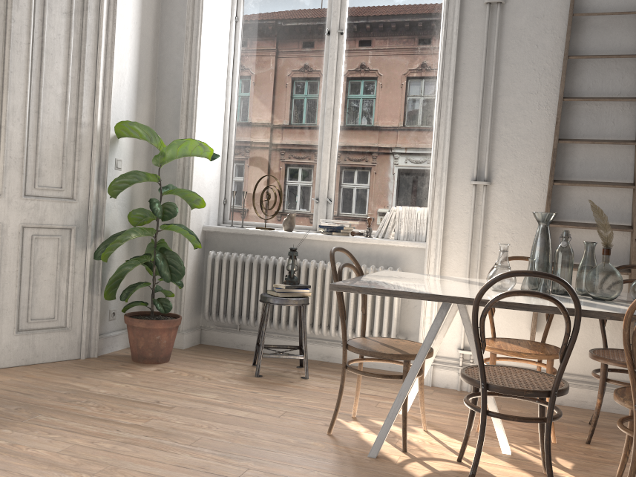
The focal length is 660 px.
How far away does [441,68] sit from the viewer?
4.36 m

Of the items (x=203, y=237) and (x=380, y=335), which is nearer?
(x=380, y=335)

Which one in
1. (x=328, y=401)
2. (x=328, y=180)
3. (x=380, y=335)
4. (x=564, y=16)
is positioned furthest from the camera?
(x=328, y=180)

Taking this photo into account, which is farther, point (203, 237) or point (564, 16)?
point (203, 237)

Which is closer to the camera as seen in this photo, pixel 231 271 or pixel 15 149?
pixel 15 149

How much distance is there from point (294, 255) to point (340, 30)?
73.6 inches

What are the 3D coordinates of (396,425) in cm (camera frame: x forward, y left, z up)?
(348, -41, -98)

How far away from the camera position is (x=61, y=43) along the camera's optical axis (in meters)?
4.18

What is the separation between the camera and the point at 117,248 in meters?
4.72

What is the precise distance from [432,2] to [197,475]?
148 inches

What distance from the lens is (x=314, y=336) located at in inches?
195

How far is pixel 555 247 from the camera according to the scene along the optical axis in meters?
4.16

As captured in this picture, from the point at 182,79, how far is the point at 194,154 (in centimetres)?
84

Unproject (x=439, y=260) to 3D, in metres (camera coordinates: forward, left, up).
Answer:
(4.34, -0.80, -0.14)

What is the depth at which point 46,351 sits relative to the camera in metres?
4.23

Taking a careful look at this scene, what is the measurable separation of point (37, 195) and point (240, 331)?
72.2 inches

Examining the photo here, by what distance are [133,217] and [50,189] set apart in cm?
64

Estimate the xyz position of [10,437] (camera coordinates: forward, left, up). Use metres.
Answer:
(2.88, 1.37, -0.88)

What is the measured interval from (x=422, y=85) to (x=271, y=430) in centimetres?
286

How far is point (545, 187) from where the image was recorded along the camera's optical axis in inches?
165

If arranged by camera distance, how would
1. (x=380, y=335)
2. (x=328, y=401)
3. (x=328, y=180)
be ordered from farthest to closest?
1. (x=328, y=180)
2. (x=380, y=335)
3. (x=328, y=401)

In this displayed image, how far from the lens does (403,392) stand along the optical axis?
2.92 m

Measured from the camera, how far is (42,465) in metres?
2.60
